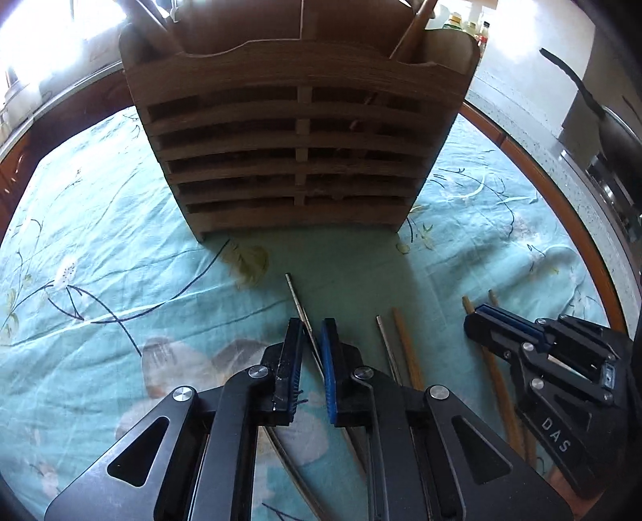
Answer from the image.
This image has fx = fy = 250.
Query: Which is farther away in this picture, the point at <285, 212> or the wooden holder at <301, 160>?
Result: point at <285, 212>
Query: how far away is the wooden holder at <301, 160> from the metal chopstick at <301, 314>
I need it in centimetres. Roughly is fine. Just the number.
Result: 8
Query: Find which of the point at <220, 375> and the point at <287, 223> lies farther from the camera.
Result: point at <287, 223>
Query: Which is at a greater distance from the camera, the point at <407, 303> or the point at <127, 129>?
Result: point at <127, 129>
